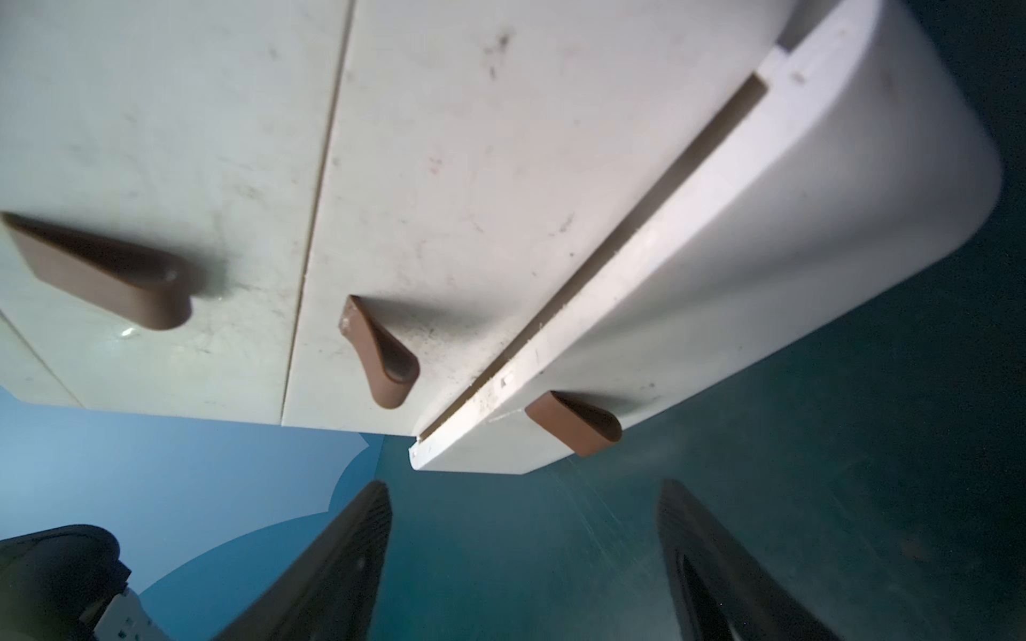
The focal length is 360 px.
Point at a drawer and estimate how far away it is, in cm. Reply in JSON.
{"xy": [514, 114], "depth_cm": 7.1}
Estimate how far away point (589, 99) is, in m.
0.070
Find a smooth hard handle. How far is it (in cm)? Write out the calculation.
Location: (390, 364)
Opposite edges: (355, 296), (404, 399)
Apparent span = √((404 - 355)² + (399 - 296)²) = 114 px
Real span ≈ 3.4 cm
Depth = focal length × real span / apparent span = 360 × 3.4 / 114 = 10.7 cm
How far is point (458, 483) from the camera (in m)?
0.336
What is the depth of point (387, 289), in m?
0.111
